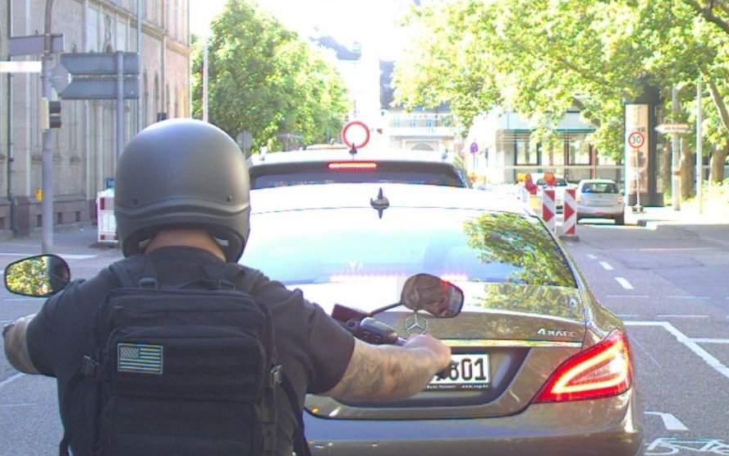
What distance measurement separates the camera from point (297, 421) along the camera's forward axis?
5.04 meters

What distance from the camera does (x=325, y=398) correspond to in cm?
519

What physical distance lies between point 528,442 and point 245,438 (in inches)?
188

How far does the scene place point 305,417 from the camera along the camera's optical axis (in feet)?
16.6

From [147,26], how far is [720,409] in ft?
207

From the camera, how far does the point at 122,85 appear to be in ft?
213

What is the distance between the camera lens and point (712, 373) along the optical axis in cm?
2057

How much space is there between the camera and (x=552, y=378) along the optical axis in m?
9.73

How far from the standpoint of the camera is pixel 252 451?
4.90 meters

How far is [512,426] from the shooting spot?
968 cm

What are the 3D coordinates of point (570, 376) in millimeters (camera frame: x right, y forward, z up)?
(712, 9723, -511)

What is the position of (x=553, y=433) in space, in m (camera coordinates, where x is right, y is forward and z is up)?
(0.65, 9.66, -0.70)

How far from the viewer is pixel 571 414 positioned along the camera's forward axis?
32.2ft

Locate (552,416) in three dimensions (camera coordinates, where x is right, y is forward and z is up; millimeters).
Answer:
(649, 9685, -646)
